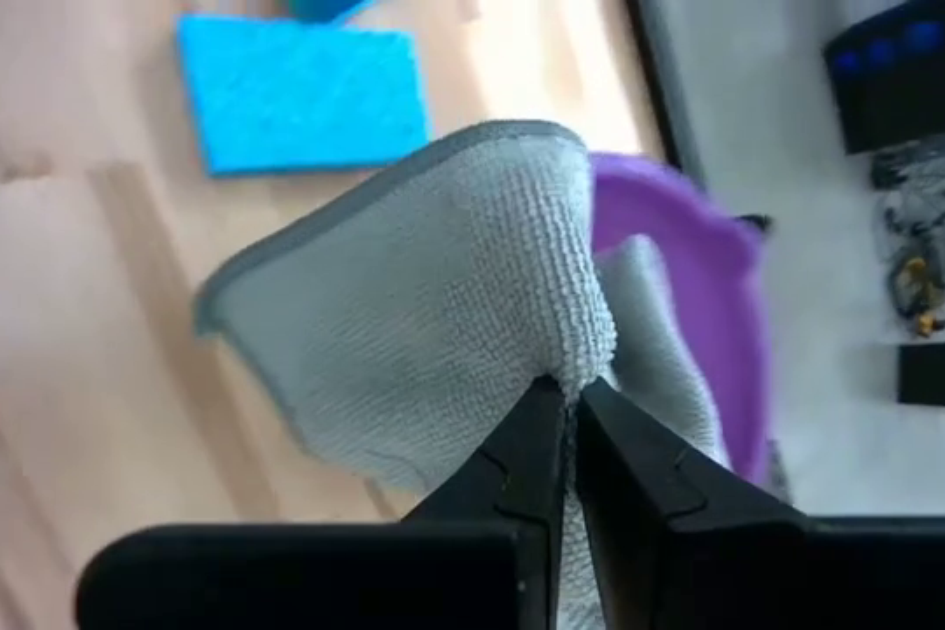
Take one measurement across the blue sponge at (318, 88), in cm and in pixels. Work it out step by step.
Physical size ≈ 10.2 cm
Edges: (191, 96), (418, 82)
Size in pixels = √((418 − 191)² + (96 − 82)²) = 227 px
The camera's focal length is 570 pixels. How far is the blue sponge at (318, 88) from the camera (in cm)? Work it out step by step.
Depth = focal length × physical size / size in pixels = 570 × 10.2 / 227 = 25.6 cm
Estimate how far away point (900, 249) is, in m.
2.658
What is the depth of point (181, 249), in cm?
24.4
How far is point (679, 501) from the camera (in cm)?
6.2
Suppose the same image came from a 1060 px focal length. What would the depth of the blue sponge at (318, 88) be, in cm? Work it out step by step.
Depth = focal length × physical size / size in pixels = 1060 × 10.2 / 227 = 47.6 cm
